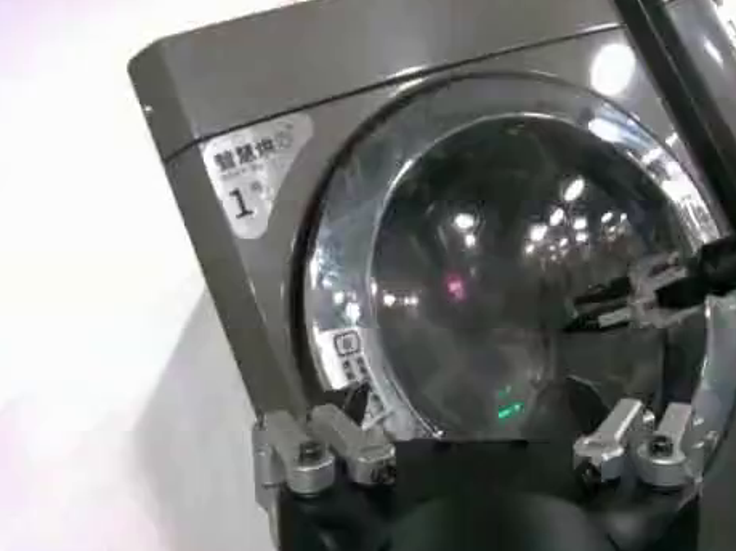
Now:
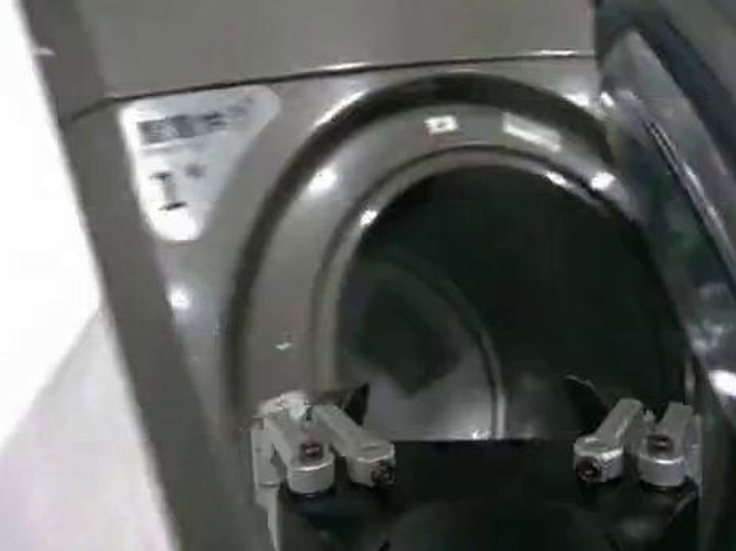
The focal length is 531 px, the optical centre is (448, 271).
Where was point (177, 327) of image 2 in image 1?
[256, 300]
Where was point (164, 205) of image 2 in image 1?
[239, 214]
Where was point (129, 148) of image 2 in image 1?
[210, 175]
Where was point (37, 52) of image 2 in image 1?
[144, 109]
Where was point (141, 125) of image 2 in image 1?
[217, 157]
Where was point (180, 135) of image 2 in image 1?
[244, 160]
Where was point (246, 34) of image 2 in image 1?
[284, 71]
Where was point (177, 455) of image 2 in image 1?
[265, 387]
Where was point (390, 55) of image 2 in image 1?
[399, 66]
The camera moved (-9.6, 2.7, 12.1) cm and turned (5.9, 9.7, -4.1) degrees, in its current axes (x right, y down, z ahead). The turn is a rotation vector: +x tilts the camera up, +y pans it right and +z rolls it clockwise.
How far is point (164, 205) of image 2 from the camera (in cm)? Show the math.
In image 1: (239, 214)
Lens distortion: small
Without the rotation = (239, 214) rotated by (-5.9, -9.7, 4.1) degrees = (132, 247)
Shift in y = 247 - 205 = 42 px
Pixels from centre = 247 - 271 = -24 px
Depth = (focal length · move down - pixels from centre · move ahead) / shift = (531 · 2.7 - (-24) · 12.1) / 42 = (1433.7 - (-290.4)) / 42 = 1724.1 / 42 = 41.0 cm
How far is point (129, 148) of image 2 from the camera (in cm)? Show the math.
In image 1: (210, 175)
Lens distortion: small
Without the rotation = (210, 175) rotated by (-5.9, -9.7, 4.1) degrees = (103, 203)
Shift in y = 203 - 148 = 55 px
Pixels from centre = 203 - 271 = -68 px
Depth = (focal length · move down - pixels from centre · move ahead) / shift = (531 · 2.7 - (-68) · 12.1) / 55 = (1433.7 - (-822.8)) / 55 = 2256.5 / 55 = 41.0 cm
